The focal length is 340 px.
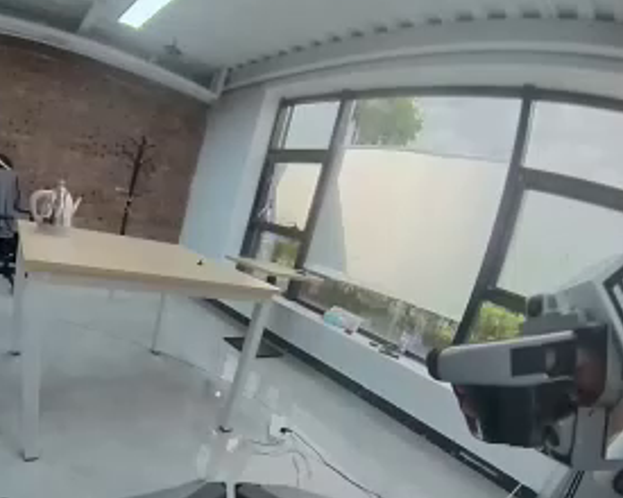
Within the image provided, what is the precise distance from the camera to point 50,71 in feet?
9.400

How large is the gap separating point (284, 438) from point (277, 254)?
7.986ft

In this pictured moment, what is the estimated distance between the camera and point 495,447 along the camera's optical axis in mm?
1826

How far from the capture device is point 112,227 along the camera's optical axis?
367.2cm

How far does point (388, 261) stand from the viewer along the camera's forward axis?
2.886m

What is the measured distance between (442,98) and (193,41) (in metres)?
2.557

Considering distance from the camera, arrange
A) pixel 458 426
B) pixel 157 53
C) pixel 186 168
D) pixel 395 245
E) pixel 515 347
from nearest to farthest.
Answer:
pixel 515 347 → pixel 458 426 → pixel 395 245 → pixel 157 53 → pixel 186 168

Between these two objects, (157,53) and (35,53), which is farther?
(157,53)

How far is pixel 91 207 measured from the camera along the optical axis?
3449mm

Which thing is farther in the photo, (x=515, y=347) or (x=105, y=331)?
(x=105, y=331)

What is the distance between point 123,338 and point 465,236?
8.306ft

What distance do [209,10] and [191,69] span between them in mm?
1433

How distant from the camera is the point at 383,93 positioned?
3157mm

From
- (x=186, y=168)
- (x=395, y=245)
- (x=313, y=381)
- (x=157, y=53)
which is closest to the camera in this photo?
(x=313, y=381)

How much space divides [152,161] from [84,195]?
937 mm

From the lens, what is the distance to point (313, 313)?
10.100 ft

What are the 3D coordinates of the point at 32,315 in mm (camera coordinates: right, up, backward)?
(-753, -154, -723)

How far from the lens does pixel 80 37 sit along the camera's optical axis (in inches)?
107.00

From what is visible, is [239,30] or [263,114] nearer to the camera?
[239,30]

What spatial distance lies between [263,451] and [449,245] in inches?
77.79

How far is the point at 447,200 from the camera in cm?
267.2

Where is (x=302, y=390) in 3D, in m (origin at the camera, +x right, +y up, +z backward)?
(-0.035, -0.957, -2.216)

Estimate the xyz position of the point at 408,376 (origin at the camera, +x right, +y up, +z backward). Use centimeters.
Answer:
(69.6, -84.8, -227.8)
